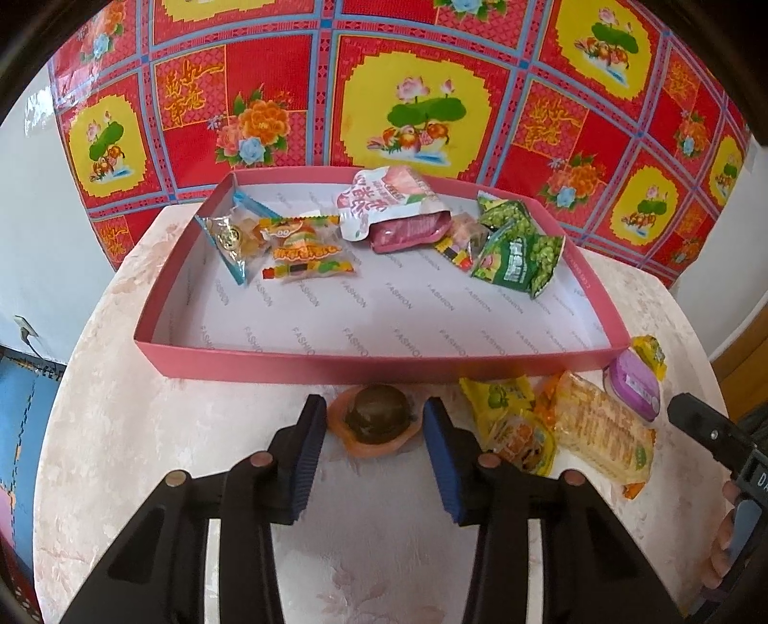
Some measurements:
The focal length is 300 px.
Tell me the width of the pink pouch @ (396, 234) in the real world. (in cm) Probably around 2.0 centimetres.
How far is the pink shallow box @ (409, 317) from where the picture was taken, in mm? That's 170 millimetres.
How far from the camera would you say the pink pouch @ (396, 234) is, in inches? That's 7.4 inches.
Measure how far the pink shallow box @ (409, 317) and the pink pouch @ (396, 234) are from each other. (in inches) Straight line: 2.3 inches.
